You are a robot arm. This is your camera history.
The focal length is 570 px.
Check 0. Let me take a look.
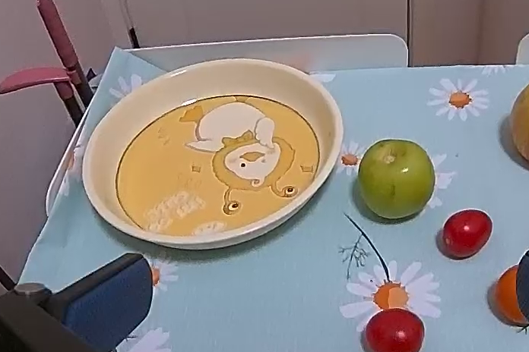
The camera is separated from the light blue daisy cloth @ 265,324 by 0.34 m.
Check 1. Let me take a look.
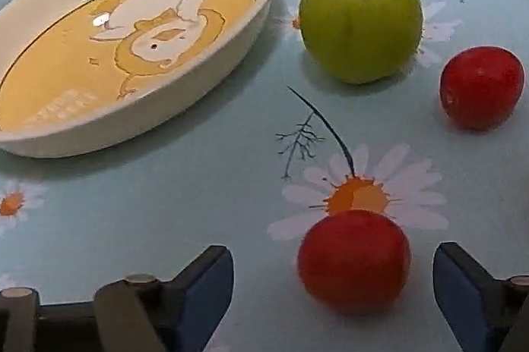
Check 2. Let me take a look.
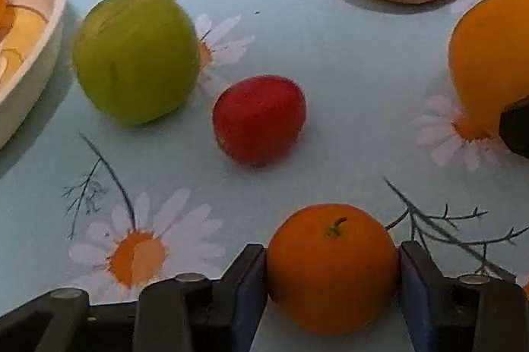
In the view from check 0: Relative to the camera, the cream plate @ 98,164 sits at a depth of 0.42 m.
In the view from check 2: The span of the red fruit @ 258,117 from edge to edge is 0.03 m.
